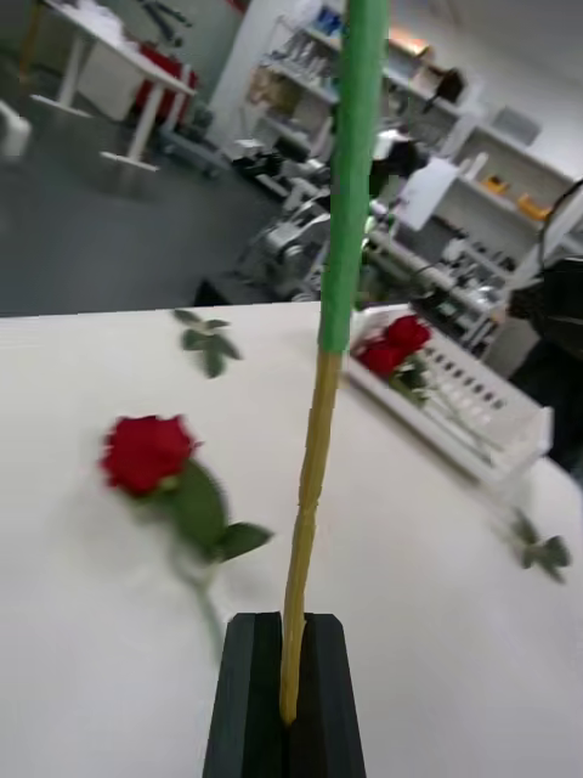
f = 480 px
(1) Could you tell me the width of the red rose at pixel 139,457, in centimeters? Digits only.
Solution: 7.1
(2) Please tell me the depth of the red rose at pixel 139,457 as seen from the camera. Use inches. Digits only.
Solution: 14.6
